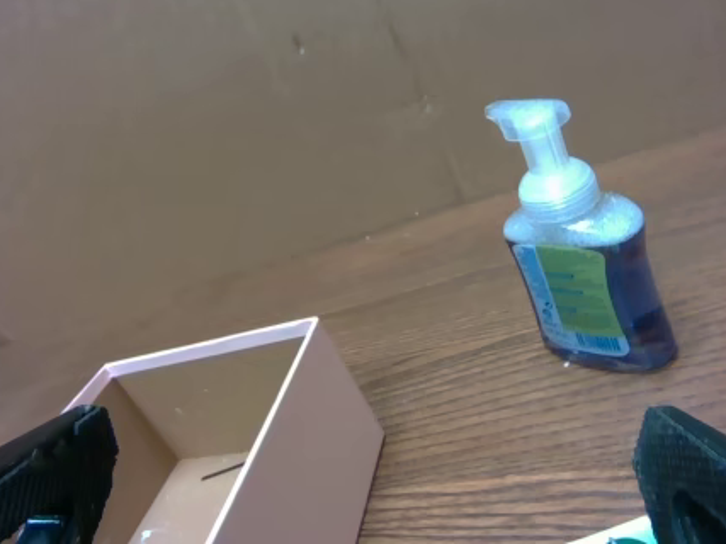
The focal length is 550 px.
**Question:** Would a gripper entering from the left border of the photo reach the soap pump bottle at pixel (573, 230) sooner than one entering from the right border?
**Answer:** no

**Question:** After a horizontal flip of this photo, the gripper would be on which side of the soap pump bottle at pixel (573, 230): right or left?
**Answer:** right

